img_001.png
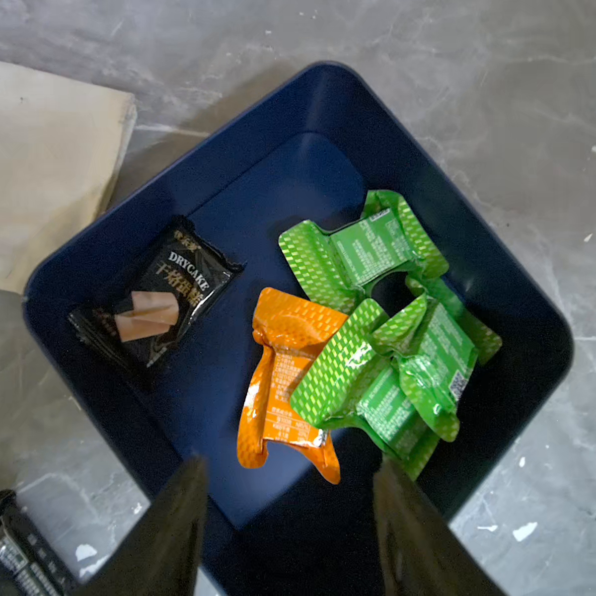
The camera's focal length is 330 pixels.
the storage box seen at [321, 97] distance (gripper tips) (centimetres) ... 18.0
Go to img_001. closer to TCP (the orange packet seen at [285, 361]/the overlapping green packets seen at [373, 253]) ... orange packet
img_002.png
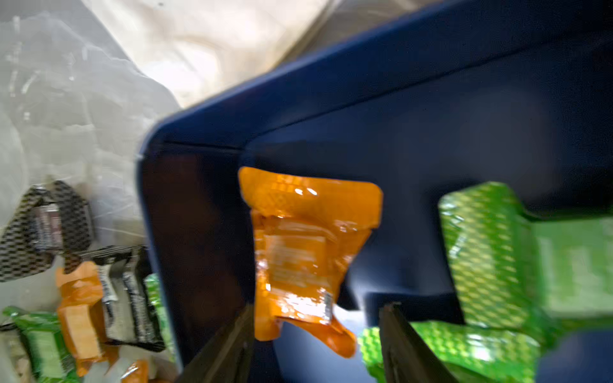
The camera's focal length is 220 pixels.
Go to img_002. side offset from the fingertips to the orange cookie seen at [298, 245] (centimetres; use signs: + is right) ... -0.6
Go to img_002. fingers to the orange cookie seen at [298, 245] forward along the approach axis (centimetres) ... 1.9
